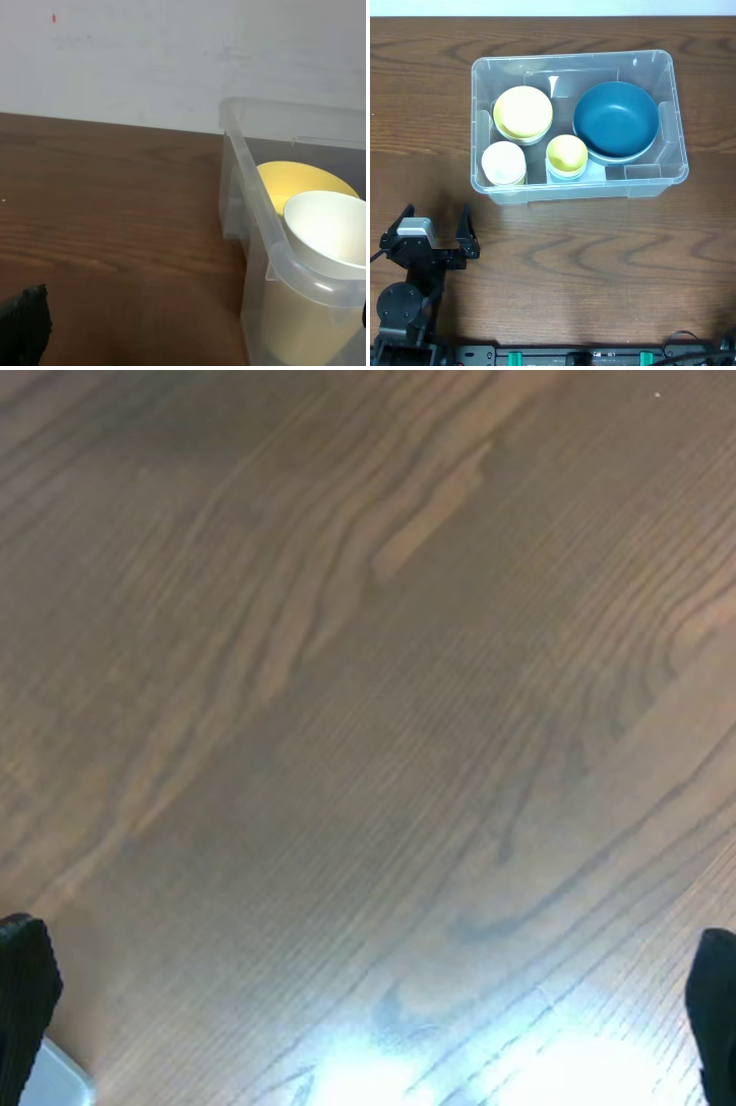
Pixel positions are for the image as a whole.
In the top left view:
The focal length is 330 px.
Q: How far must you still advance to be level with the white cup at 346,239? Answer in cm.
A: 12.1
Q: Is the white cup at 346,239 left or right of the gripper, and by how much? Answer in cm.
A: right by 10.3
